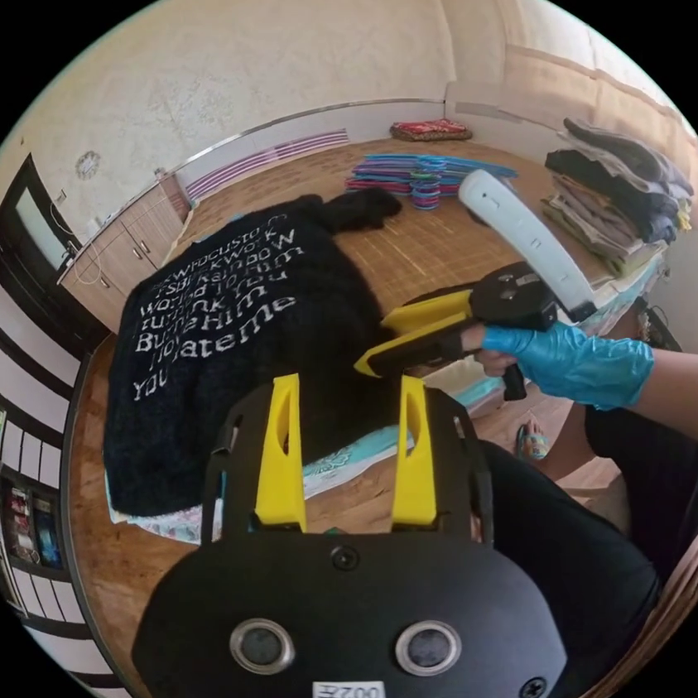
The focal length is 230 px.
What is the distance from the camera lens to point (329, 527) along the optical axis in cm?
60.8

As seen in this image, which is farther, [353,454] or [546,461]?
[546,461]

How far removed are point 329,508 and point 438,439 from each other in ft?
2.418

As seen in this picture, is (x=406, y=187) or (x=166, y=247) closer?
(x=406, y=187)

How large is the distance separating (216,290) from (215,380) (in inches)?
8.96

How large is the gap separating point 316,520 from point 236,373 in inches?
24.68

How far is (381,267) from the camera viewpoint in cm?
39.2

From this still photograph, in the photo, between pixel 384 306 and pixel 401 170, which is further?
pixel 401 170

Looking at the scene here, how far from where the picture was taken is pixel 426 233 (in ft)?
1.447

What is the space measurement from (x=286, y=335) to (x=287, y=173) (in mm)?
1371

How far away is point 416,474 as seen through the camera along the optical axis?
0.067 meters

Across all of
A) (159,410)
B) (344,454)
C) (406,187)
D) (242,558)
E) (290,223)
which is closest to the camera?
(242,558)

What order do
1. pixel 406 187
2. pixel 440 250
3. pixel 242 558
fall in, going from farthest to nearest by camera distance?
1. pixel 406 187
2. pixel 440 250
3. pixel 242 558

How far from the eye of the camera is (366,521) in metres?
0.594

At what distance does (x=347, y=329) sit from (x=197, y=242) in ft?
2.290

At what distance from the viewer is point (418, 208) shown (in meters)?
0.516

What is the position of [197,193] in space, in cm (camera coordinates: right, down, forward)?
(-112.3, -118.8, 132.4)

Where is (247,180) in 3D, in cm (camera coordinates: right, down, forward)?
(-69.6, -117.6, 131.2)

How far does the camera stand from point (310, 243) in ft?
1.349

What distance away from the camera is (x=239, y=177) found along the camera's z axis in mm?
1365

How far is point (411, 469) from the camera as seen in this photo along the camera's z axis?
6.9 centimetres

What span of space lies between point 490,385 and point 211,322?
40.8cm

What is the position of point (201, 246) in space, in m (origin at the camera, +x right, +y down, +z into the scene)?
(-0.443, -0.319, 0.596)
